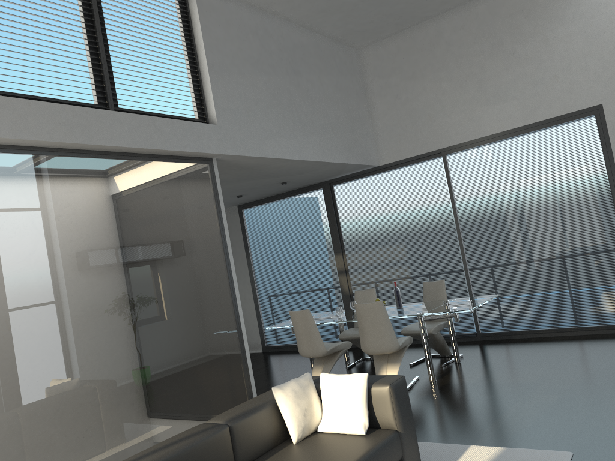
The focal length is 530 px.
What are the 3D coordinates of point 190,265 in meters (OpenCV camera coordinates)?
(-1.08, 0.33, 4.95)

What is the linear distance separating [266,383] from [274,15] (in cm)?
467

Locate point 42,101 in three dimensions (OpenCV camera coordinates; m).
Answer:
(-2.02, -0.99, 4.06)

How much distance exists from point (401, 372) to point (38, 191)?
438 centimetres

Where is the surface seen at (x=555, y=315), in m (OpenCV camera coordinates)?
(3.13, 1.07, 6.71)

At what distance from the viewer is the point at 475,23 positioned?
706 centimetres

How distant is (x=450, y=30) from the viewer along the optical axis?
286 inches

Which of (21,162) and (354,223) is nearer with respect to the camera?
(21,162)

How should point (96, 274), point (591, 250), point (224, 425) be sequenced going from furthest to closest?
point (591, 250)
point (96, 274)
point (224, 425)

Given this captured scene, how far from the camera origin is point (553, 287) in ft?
22.0

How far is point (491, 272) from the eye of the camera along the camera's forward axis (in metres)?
7.15

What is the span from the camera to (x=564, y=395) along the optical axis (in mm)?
4513

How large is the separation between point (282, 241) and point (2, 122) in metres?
5.90

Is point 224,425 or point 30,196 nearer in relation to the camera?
point 224,425

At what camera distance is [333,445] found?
3202mm

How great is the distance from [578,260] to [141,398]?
526 centimetres

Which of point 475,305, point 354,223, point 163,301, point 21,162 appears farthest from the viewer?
point 354,223

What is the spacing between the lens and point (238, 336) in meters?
5.27

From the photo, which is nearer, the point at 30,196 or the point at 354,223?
the point at 30,196

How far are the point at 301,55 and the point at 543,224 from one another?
374 centimetres

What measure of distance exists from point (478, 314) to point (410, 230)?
59.6 inches

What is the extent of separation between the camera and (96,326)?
409cm

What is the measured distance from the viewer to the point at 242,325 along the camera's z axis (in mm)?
5337
